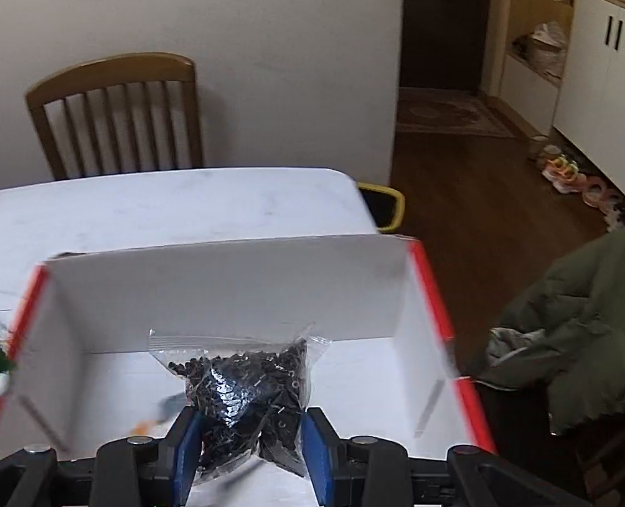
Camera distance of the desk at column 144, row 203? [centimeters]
55.6 centimeters
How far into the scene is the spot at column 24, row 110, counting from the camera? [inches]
44.4 inches
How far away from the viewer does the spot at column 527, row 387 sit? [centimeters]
67.3 centimeters
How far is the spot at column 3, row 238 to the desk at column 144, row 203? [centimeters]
19.5 centimeters
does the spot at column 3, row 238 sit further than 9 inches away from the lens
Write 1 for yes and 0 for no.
1
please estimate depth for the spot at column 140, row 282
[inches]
13.0 inches
